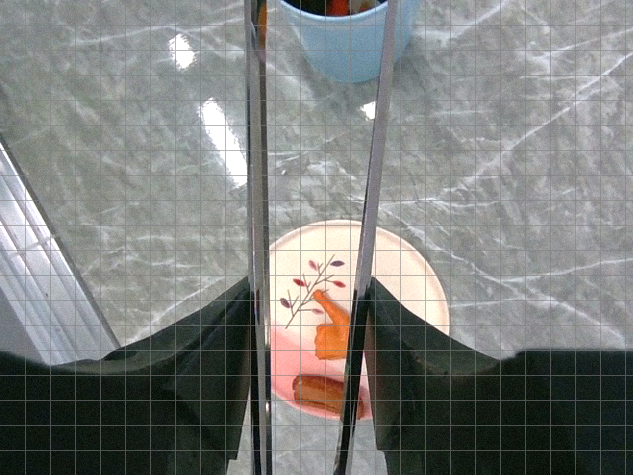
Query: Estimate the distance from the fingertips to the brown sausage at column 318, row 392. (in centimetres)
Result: It's 28 cm.
